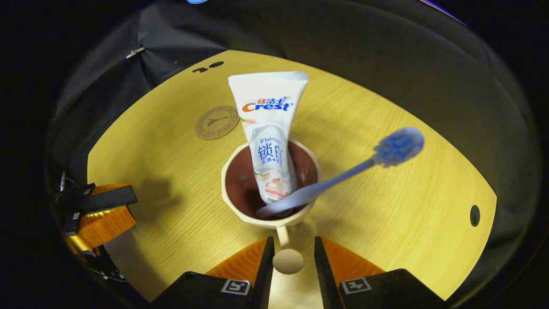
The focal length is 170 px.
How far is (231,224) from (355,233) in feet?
0.520

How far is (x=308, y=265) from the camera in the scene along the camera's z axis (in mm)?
151

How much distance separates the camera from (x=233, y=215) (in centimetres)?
20.1

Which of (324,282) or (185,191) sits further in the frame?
(185,191)

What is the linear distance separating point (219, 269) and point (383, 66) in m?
0.393

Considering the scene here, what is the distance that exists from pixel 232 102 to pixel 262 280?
348 millimetres

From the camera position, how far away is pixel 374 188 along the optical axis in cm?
19.3

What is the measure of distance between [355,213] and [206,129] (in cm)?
29.6

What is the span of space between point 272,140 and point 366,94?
31.1cm

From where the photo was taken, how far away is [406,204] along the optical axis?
0.170 metres

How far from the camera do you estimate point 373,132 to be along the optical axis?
0.809 feet

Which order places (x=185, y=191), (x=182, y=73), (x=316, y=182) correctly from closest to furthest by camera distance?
(x=316, y=182), (x=185, y=191), (x=182, y=73)

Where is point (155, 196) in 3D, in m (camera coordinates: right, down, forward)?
(-0.217, 0.079, 0.233)

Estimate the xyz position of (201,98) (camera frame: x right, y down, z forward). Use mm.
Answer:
(-187, -162, 371)

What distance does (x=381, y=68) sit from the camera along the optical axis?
0.232m

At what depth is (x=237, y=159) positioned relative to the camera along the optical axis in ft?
0.445

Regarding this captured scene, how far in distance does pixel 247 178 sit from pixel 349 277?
0.119 metres

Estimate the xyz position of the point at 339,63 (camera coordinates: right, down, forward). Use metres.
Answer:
(0.139, -0.237, 0.304)

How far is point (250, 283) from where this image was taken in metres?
0.064

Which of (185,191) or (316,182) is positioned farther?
(185,191)

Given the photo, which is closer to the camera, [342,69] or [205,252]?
[205,252]

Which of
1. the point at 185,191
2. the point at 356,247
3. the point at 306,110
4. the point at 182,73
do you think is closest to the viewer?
the point at 356,247

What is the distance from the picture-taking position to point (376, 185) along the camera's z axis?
0.642 ft
